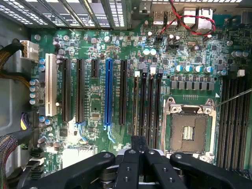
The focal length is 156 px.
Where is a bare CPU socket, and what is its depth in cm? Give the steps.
Location: (190, 129)
Edge pixels: (171, 132), (205, 134)
Size in pixels = sqrt((205 - 171)^2 + (134 - 132)^2) = 34 px
True size ≈ 4.9 cm
Distance from the camera = focal length * true size / size in pixels = 156 * 4.9 / 34 = 22.5 cm
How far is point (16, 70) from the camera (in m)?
0.207
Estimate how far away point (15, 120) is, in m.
0.204
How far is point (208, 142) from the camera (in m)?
0.222
